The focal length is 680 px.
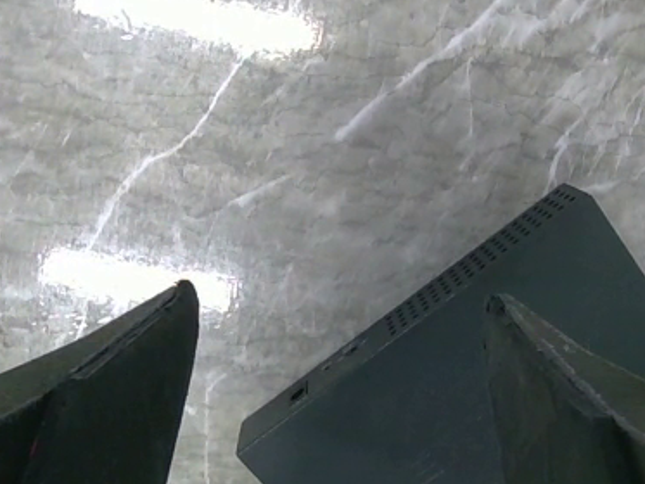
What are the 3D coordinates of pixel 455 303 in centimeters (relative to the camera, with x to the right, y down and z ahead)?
(4.8, 2.2, 23.9)

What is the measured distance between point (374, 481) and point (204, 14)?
0.181 meters

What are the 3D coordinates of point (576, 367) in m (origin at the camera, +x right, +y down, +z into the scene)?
(0.038, 0.019, 0.098)

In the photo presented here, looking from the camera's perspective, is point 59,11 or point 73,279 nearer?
point 59,11

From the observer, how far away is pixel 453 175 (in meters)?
0.254

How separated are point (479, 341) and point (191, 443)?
123 mm

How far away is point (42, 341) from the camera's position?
26.6 cm

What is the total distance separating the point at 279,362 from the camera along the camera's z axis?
270mm

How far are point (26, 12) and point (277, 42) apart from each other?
87 millimetres

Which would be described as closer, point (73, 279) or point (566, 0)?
point (566, 0)

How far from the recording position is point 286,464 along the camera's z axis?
25.3 cm

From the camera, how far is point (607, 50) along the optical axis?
244mm

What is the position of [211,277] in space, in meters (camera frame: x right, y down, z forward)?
(-0.042, 0.013, 0.261)

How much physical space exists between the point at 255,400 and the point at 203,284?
5.2cm

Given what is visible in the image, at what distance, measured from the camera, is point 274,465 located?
0.253 m

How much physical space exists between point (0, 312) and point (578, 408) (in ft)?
0.772

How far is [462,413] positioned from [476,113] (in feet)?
0.367

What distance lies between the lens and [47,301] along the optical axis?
0.860ft

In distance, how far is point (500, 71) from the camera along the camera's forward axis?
0.805 feet

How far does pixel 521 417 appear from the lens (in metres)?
0.116
